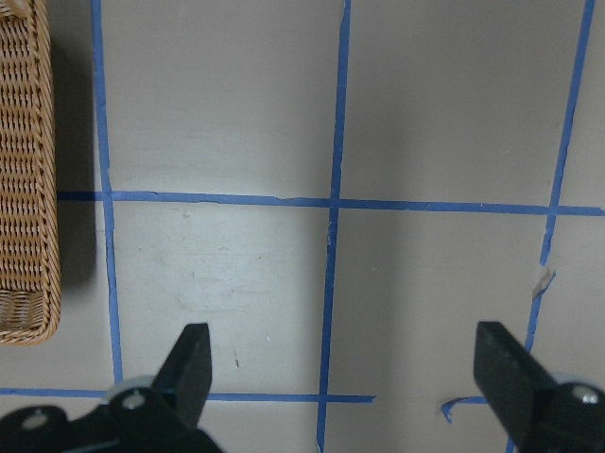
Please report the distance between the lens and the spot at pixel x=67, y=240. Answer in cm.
46.4 centimeters.
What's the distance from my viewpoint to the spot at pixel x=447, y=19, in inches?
It's 16.9 inches away.
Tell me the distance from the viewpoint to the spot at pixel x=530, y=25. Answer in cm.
Roughly 43.4 centimeters from the viewpoint.
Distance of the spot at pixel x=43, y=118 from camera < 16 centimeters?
no
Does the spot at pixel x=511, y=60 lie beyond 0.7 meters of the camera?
no
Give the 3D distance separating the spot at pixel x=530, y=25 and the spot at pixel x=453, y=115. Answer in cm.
The distance is about 11.2 centimeters.
